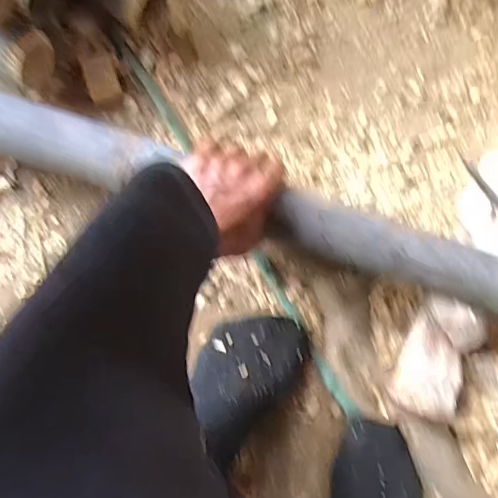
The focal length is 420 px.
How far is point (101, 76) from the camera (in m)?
0.514
